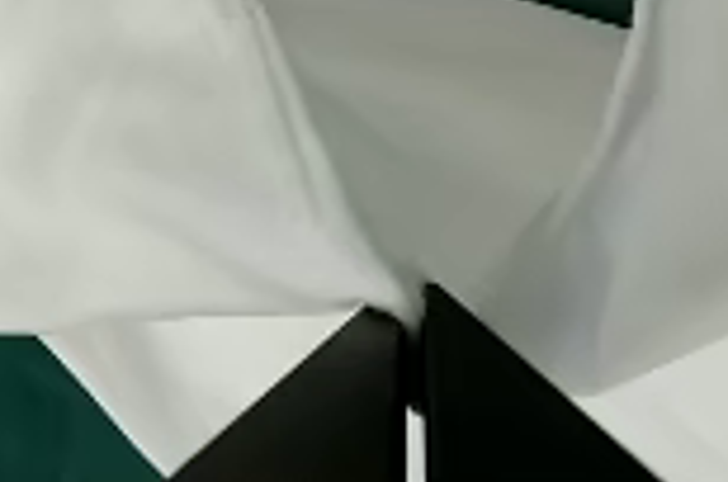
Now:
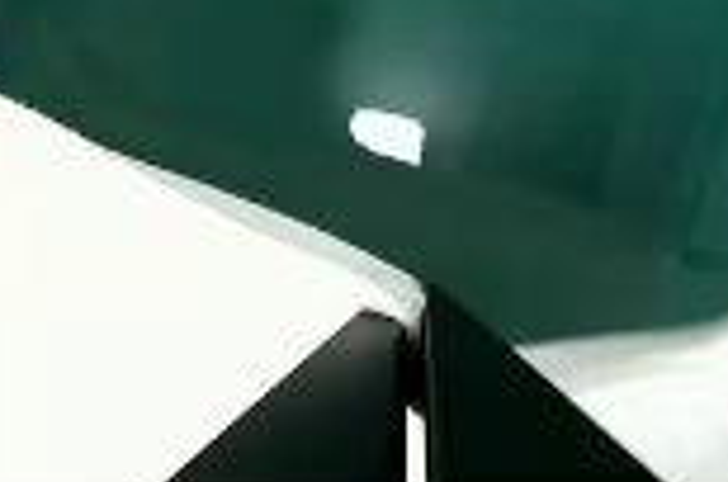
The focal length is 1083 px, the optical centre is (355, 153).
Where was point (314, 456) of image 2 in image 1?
on the gripper
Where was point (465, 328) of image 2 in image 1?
on the gripper
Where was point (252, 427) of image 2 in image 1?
on the gripper
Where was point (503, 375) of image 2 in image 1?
on the gripper
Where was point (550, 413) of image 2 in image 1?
on the gripper
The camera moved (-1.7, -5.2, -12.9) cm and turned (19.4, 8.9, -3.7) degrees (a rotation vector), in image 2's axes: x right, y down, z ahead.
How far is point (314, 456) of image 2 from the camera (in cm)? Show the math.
In image 1: it moves with the camera, so can't triangulate
Depth by eye ≈ 11.1 cm
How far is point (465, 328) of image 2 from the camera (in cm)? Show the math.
In image 1: it moves with the camera, so can't triangulate
Depth by eye ≈ 15.0 cm
